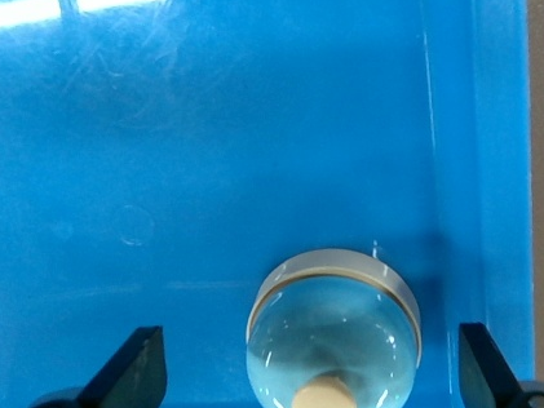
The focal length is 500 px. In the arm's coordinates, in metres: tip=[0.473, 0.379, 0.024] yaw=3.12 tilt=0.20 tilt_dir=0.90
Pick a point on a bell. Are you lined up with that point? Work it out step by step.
Bell: at (335, 337)
Where the gripper would land: (311, 333)
Error right in the image ~ 0.009 m
Error up in the image ~ 0.003 m
Image right, in the arm's axes = (cos(yaw), sin(yaw)) = (cos(3.12), sin(3.12)) = (-1.000, 0.022)
Image up, in the arm's axes = (-sin(yaw), cos(yaw)) = (-0.022, -1.000)
Move = error right * image right + error up * image up = 0.009 * (-1.000, 0.022) + 0.003 * (-0.022, -1.000) = (-0.009, -0.003) m
New position = tip + move = (0.473, 0.379) + (-0.009, -0.003) = (0.464, 0.376) m
Distance to move = sqrt((-0.009)**2 + (-0.003)**2) = 0.009 m
Lined up (within 0.02 m)? 0.009 < 0.02, so yes
